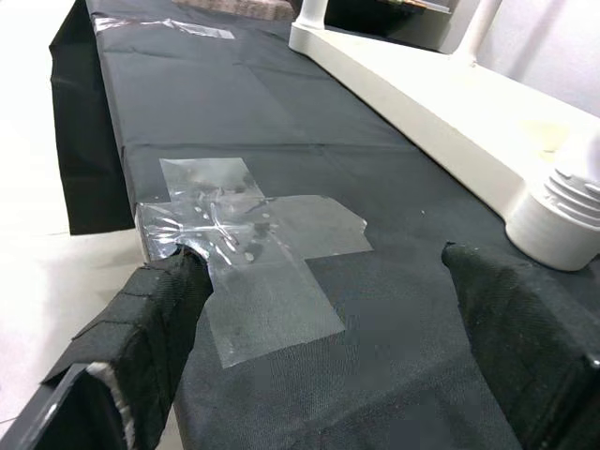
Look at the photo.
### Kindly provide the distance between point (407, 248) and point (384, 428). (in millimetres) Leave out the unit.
116

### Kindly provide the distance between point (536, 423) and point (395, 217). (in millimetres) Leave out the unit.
193

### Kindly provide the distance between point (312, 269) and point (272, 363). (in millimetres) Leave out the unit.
59

